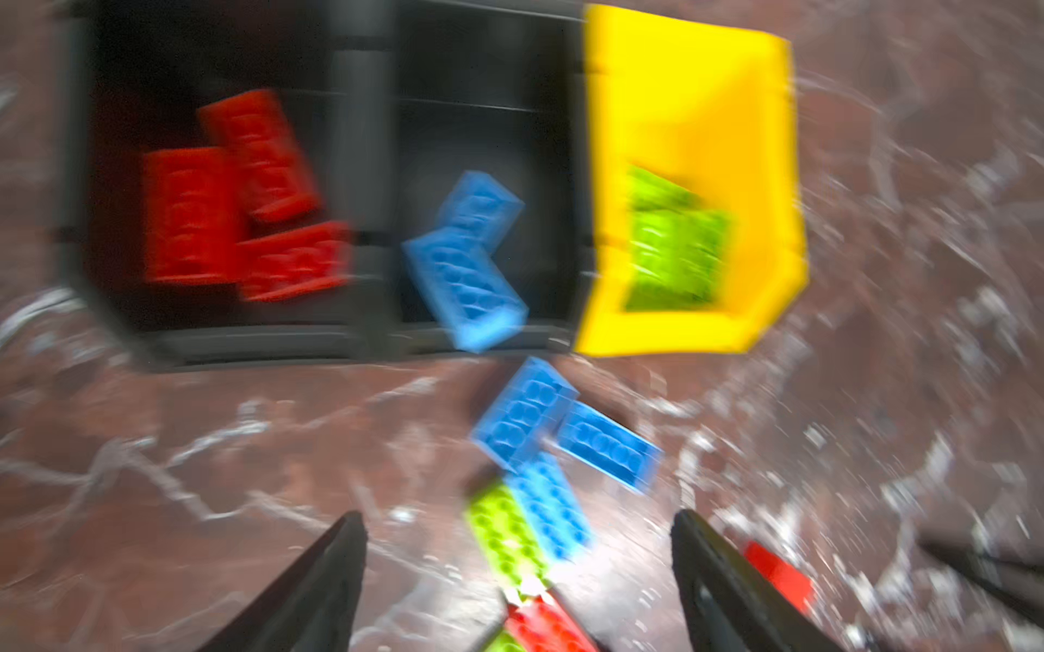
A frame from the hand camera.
The lime green brick at x=505, y=535 width?
[A] 0.007 m [B] 0.015 m [C] 0.003 m [D] 0.032 m

[D] 0.032 m

Looking at this picture, how long is the lime green brick at x=505, y=535?
[A] 0.096 m [B] 0.159 m [C] 0.058 m

[C] 0.058 m

Give the depth of the yellow bin relative to the camera.
[A] 0.247 m [B] 0.064 m [C] 0.126 m

[A] 0.247 m

Measure how far the yellow bin at x=690, y=87 and the lime green brick at x=505, y=535 are from each other.
[A] 0.303 m [B] 0.628 m [C] 0.146 m [D] 0.071 m

[A] 0.303 m

How far does the lime green brick at x=505, y=535 lie from the point of view of this shot?
[A] 0.052 m [B] 0.025 m [C] 0.234 m [D] 0.111 m

[C] 0.234 m

